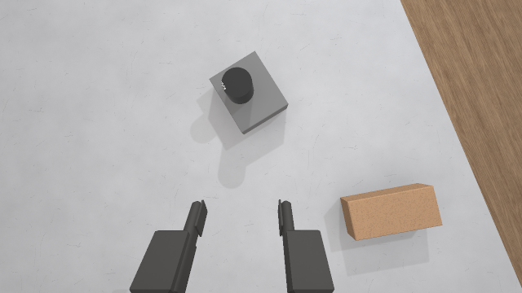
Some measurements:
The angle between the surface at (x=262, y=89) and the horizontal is 0 degrees.
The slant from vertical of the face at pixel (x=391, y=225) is 90 degrees.
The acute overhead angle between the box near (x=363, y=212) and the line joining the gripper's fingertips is 11 degrees.
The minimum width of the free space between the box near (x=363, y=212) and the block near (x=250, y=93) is 12 cm.
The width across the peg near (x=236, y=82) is 3 cm.
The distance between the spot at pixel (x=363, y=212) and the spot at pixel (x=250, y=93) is 17 cm.
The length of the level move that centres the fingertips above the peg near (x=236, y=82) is 10 cm.
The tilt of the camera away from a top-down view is 3 degrees.
